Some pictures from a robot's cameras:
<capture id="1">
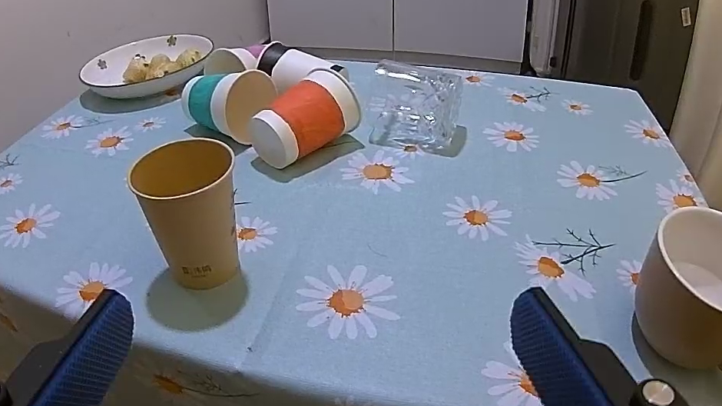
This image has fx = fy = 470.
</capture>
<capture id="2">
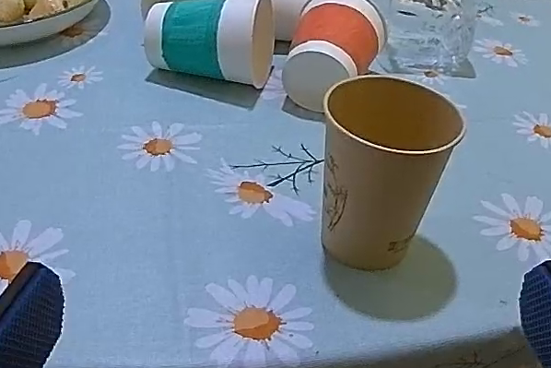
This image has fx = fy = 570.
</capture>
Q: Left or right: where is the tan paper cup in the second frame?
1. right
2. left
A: 1
